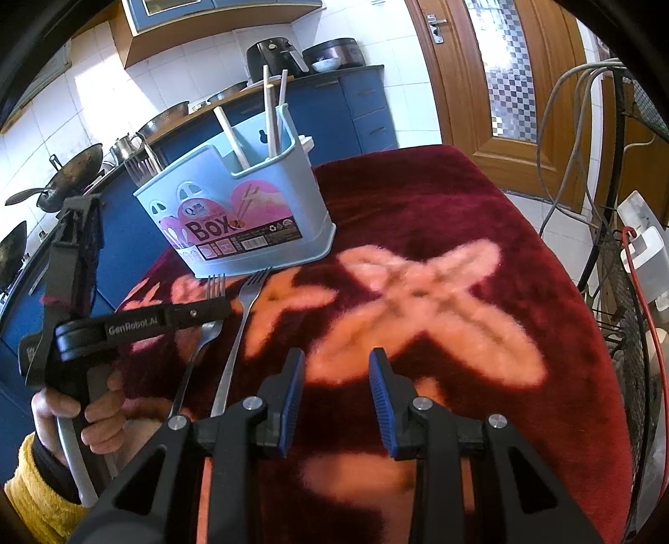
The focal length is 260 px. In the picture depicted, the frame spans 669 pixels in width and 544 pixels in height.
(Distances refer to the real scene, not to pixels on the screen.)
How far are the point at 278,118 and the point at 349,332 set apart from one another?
18.4 centimetres

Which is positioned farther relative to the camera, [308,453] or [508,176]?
[508,176]

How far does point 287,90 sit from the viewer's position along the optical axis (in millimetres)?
736

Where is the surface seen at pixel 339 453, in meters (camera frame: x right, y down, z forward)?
(0.002, 0.081, 0.110)

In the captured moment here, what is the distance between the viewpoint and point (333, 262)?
225mm

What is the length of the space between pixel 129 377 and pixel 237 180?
22.4cm

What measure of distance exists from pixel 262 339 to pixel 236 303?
60 millimetres

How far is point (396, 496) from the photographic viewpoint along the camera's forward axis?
0.086 metres

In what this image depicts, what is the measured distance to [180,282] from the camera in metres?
0.297

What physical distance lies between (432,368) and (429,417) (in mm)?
61

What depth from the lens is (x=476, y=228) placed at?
206 millimetres

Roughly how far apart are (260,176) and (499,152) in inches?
56.07

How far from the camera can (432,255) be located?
0.195 m

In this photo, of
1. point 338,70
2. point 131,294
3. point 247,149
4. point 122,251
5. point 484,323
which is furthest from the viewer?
point 338,70

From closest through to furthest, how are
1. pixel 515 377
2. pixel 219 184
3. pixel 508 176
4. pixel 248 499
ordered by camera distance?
pixel 248 499
pixel 515 377
pixel 219 184
pixel 508 176

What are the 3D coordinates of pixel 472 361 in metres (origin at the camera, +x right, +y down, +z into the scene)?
(0.074, 0.038, 0.120)

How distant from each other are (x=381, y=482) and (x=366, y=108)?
143.4 centimetres

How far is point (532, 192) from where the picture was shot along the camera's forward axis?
1034 millimetres

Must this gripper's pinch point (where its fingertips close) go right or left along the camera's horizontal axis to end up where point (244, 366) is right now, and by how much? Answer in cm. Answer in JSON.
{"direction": "left", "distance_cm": 6.4}

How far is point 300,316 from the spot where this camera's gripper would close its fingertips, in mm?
64

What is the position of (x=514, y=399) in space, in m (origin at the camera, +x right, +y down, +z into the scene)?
(0.089, 0.054, 0.097)

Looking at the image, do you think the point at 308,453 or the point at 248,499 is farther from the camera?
the point at 308,453

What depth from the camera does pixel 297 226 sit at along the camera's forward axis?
0.221 m

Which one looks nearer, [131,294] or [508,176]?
[131,294]

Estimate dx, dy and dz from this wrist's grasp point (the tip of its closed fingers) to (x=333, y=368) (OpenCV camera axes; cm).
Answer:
(-0.2, 0.9, 1.7)

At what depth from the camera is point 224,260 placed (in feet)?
0.852

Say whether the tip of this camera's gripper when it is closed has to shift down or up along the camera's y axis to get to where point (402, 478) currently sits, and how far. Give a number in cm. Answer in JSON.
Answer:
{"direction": "down", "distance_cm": 4.9}
